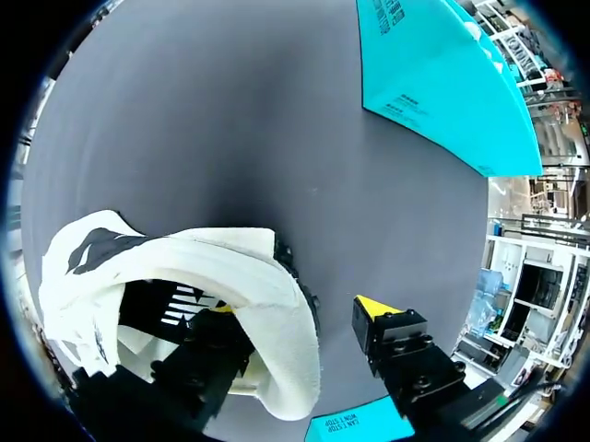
Compute the depth of pixel column 395, row 103 in camera coordinates. I need it in centimeters. A rough figure will do.

I'd estimate 14 centimetres.

Compute the depth of pixel column 196, row 90 in camera coordinates. I need it in centimeters. A rough figure will do.

I'd estimate 12 centimetres.

Compute the depth of pixel column 417, row 275 in camera coordinates. I need it in centimeters. A rough figure will do.

I'd estimate 20 centimetres.

